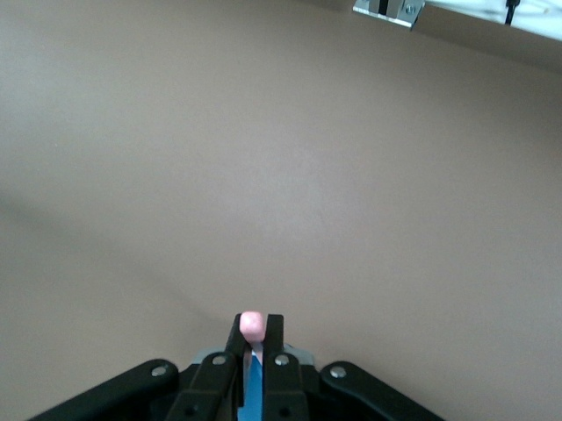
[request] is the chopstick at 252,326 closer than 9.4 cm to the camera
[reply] No
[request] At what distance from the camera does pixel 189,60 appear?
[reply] About 47.4 cm
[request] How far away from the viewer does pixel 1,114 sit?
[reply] About 51.6 cm
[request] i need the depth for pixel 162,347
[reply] About 42.2 cm
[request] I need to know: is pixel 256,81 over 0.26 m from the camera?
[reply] Yes
